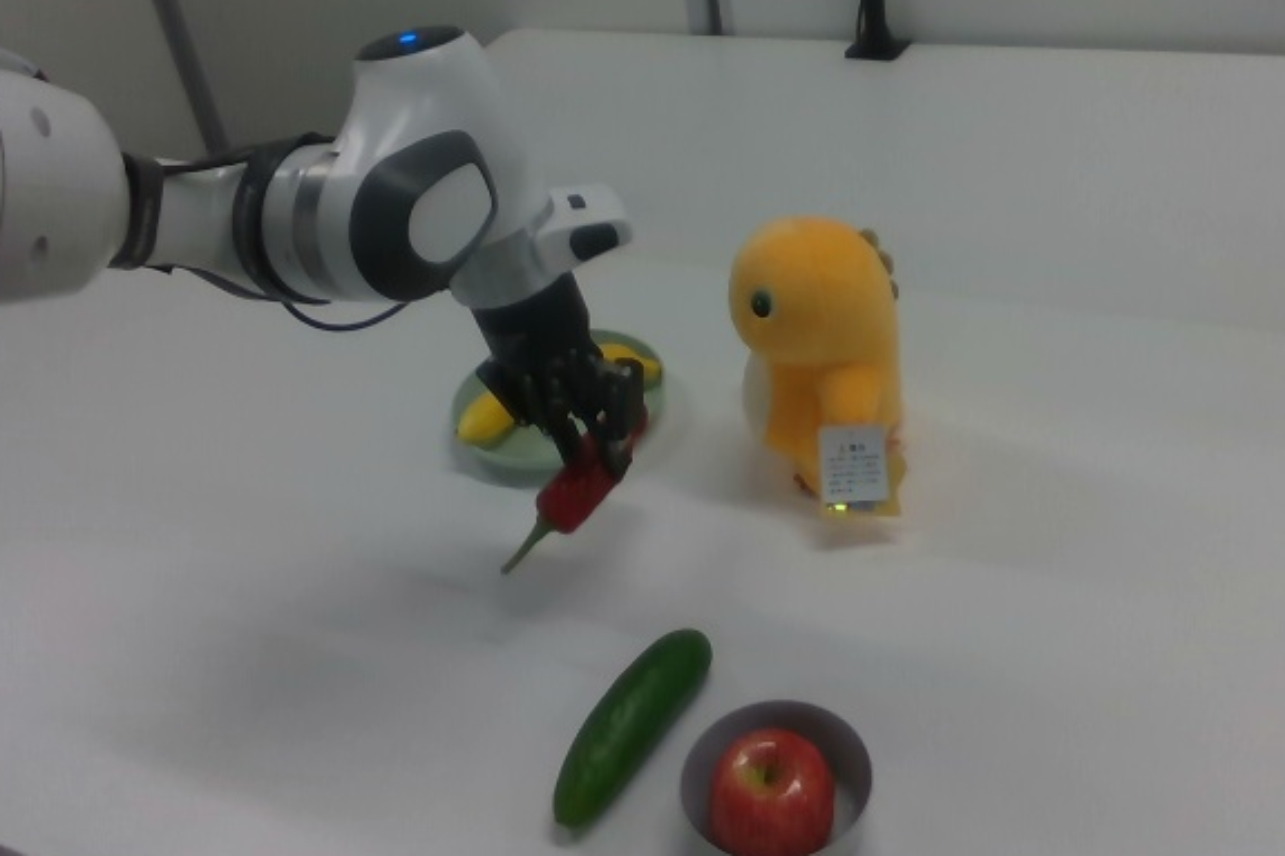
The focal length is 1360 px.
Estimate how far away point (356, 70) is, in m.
0.819
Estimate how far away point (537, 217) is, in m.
0.882
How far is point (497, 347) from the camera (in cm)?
92.9
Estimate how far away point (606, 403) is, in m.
0.981
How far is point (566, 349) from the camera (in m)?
0.930
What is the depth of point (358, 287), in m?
0.787
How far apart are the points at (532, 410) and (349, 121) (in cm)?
27.7
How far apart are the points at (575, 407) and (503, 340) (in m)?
0.079
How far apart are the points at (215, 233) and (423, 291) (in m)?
0.131
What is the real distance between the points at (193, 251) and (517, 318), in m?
0.210
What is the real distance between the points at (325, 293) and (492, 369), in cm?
20.9
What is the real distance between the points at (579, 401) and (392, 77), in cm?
27.4
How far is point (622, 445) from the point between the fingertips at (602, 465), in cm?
4.0
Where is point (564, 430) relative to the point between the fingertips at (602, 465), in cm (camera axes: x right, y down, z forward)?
-2.8, -2.8, -0.8
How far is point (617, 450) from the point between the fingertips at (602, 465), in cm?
4.1
